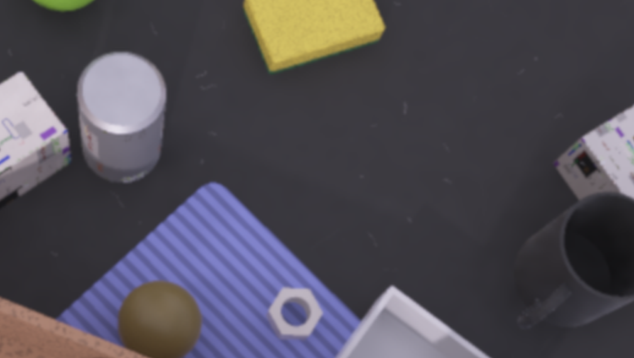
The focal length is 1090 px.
| the spot at (88, 244) depth | 89.5 cm. |
| the ball near (159, 321) observed depth | 81.5 cm. |
| depth reading for the spot at (0, 80) | 92.8 cm. |
| distance from camera to the spot at (26, 53) | 94.0 cm. |
| lens-to-spot at (298, 22) distance | 96.3 cm. |
| the spot at (465, 220) distance from viewpoint | 95.9 cm. |
